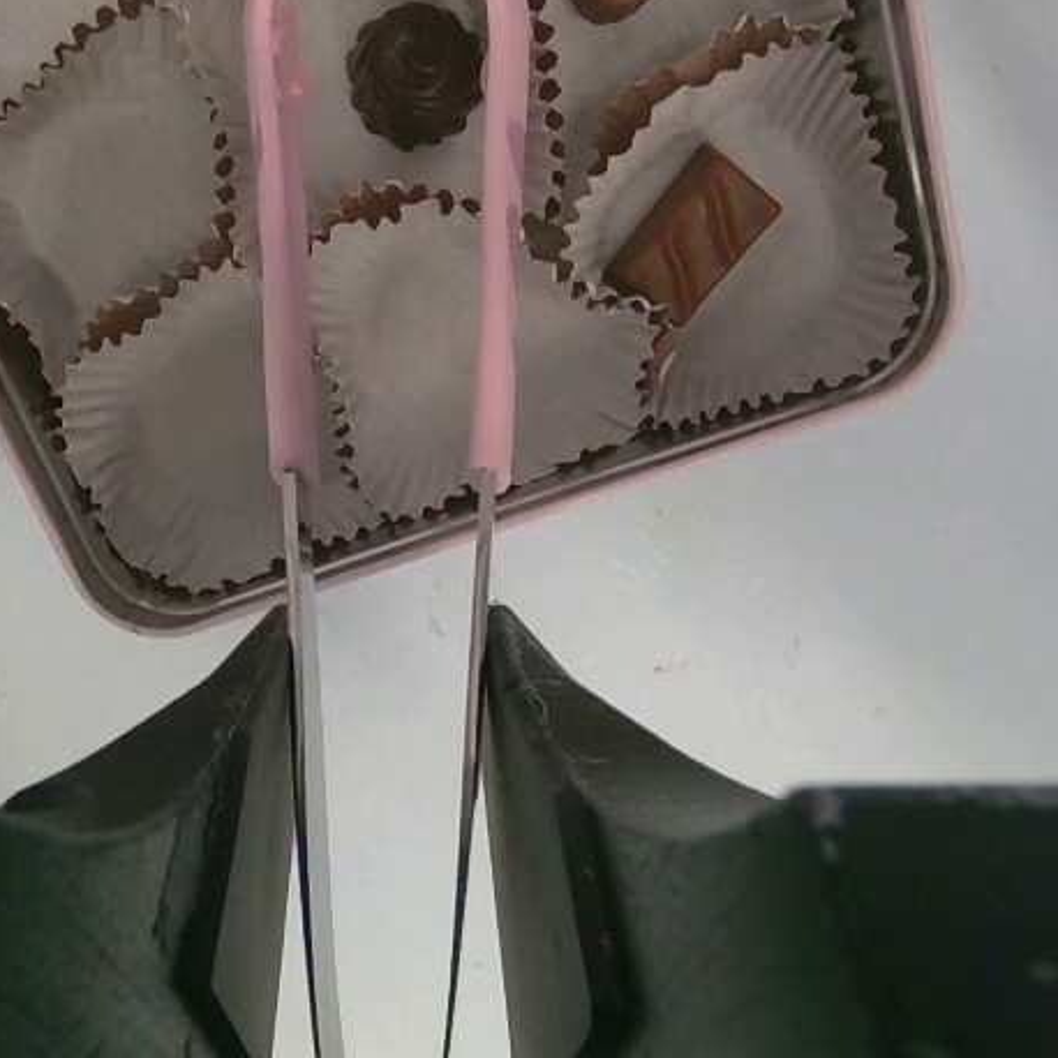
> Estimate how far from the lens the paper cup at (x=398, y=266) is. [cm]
19.5
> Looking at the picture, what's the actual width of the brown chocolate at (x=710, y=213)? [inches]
0.8
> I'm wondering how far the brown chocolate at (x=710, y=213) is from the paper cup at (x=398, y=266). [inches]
2.6
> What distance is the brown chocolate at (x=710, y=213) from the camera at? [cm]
19.0
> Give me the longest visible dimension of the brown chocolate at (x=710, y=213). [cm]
3.2
